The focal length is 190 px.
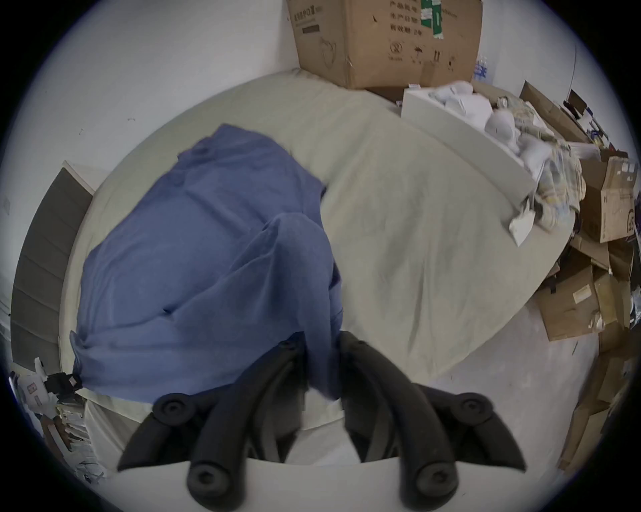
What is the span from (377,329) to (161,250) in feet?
0.962

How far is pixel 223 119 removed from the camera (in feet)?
1.273

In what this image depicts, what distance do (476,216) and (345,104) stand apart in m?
0.357

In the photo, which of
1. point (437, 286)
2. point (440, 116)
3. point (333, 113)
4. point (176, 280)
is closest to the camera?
point (437, 286)

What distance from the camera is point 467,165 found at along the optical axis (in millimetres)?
226

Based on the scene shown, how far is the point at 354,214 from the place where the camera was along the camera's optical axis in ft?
0.657

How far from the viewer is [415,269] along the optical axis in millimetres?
166

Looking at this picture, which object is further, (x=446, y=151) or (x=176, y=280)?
(x=446, y=151)

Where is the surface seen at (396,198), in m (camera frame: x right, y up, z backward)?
(0.090, 0.068, -0.205)

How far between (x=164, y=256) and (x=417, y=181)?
1.176 ft

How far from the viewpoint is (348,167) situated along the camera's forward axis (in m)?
0.234

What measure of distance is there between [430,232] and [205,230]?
0.879 feet

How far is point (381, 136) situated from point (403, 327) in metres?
0.288

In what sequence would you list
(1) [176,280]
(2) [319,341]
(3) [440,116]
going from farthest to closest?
(3) [440,116]
(1) [176,280]
(2) [319,341]

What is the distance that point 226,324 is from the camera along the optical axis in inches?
6.23

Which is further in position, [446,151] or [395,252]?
[446,151]

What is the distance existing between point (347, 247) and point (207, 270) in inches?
6.14

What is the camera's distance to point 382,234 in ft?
0.612

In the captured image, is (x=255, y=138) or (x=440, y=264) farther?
(x=255, y=138)

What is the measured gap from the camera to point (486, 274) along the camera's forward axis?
0.504 ft

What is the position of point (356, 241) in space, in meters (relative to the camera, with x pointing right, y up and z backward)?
(0.035, 0.015, -0.186)

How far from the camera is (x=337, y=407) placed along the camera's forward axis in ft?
0.406

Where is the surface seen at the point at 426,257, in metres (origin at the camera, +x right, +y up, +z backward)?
(0.105, -0.001, -0.170)
